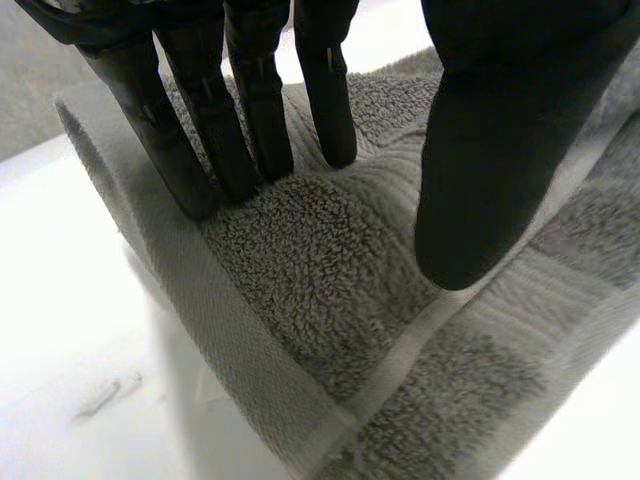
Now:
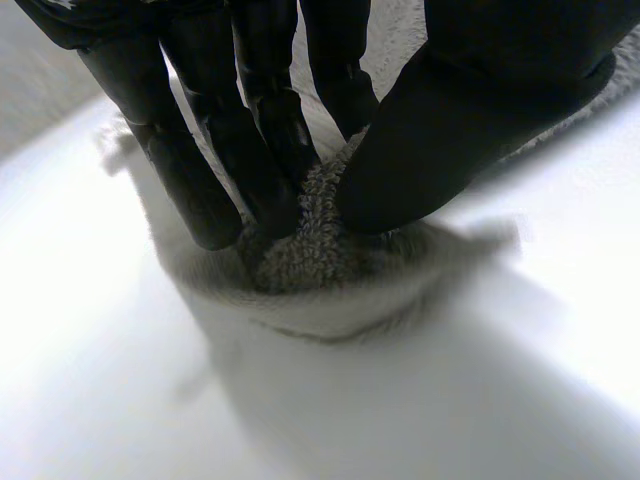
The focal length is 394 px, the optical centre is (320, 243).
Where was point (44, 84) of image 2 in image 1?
[28, 107]
